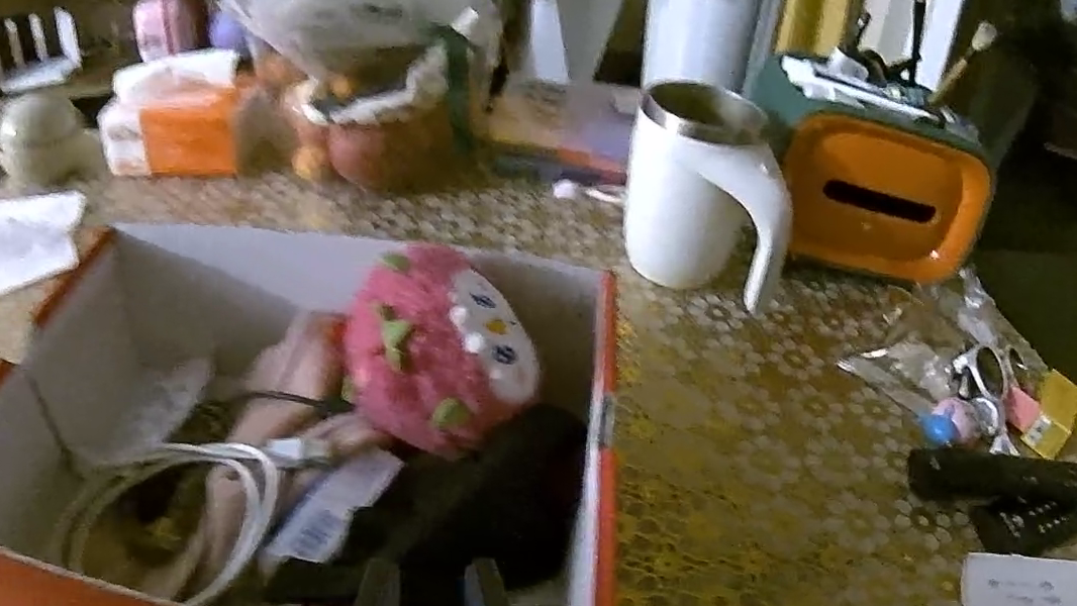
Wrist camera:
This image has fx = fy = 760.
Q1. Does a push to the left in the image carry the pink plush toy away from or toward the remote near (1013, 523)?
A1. away from

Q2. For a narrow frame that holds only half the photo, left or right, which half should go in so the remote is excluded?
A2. left

